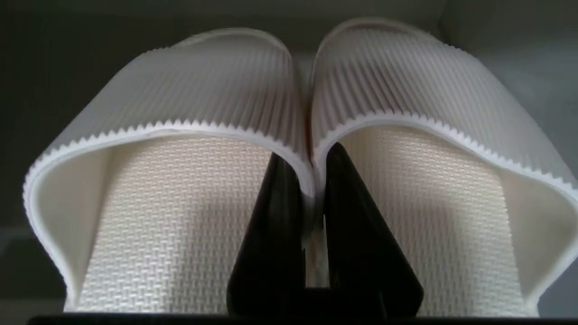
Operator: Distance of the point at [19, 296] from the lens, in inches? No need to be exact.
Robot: 7 inches
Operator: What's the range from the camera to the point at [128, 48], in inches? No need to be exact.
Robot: 10 inches
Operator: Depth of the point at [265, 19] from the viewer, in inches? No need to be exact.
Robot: 10 inches
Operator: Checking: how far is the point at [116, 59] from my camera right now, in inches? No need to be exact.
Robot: 11 inches
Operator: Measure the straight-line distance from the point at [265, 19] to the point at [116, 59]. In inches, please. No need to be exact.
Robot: 6 inches
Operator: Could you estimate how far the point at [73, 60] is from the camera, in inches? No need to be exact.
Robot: 10 inches
